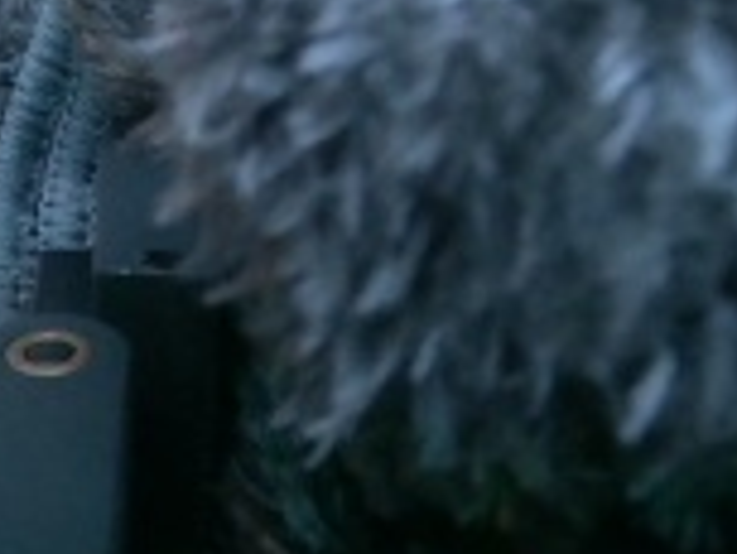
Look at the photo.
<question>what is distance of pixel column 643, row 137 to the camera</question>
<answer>About 6.4 centimetres from the camera.</answer>
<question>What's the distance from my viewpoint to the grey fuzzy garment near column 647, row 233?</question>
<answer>The camera is 6.3 centimetres from the grey fuzzy garment near column 647, row 233.</answer>
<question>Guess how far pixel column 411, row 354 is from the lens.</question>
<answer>6.7 centimetres.</answer>
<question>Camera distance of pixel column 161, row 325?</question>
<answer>It's roughly 8.3 centimetres from the lens.</answer>
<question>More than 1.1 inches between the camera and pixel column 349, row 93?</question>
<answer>yes</answer>
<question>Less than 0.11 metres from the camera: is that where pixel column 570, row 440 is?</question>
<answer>yes</answer>
